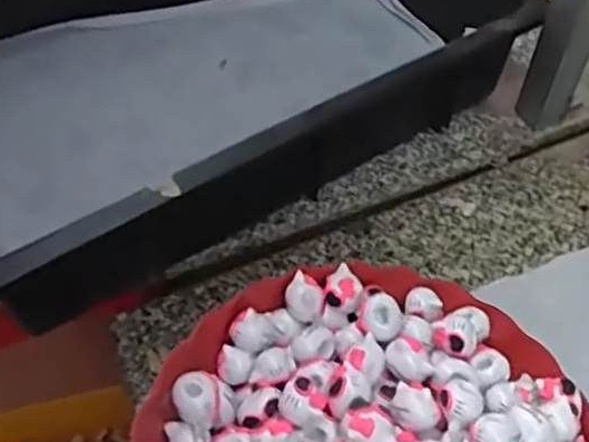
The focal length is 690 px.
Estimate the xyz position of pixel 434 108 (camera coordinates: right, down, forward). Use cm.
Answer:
(11.1, -8.8, 53.4)

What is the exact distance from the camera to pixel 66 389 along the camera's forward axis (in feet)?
4.149

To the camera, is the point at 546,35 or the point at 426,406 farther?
the point at 546,35

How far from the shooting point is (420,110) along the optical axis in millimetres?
530

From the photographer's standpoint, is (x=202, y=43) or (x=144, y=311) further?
(x=202, y=43)

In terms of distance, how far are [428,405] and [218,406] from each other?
106 mm

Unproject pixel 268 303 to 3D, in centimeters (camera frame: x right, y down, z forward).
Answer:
(-1.4, 4.7, 39.8)

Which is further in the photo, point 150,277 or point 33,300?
point 150,277

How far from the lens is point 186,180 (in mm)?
394

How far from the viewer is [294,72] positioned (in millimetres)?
631

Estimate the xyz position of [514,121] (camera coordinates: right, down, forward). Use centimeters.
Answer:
(18.6, -8.4, 56.9)

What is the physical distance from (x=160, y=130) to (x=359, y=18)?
0.729ft

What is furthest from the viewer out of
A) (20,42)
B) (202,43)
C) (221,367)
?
(202,43)

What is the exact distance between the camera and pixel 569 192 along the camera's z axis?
52.9cm

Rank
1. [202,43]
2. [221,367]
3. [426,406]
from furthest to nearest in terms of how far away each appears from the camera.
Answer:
1. [202,43]
2. [221,367]
3. [426,406]

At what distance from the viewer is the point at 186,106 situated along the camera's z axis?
58.4 cm

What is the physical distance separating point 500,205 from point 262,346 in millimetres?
238

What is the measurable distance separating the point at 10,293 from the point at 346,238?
229 millimetres

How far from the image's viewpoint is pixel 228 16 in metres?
0.620

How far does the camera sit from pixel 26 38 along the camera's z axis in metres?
0.543

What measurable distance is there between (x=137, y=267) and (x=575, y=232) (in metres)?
0.314

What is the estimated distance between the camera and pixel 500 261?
1.600 ft

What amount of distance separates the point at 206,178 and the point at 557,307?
9.97 inches
